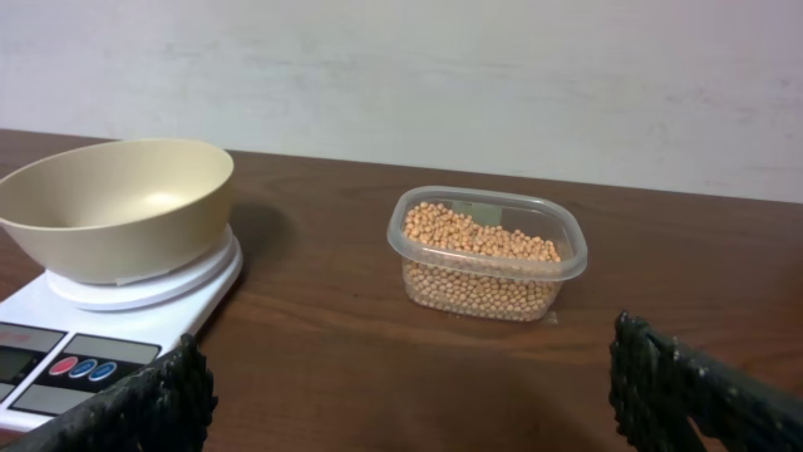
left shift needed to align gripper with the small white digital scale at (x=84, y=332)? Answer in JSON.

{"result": true}

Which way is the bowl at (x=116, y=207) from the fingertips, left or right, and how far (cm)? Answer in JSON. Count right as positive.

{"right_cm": -26.7}

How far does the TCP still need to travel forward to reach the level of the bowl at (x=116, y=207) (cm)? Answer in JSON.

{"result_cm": 27.8}

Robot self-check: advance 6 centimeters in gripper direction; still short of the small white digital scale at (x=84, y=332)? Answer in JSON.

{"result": true}

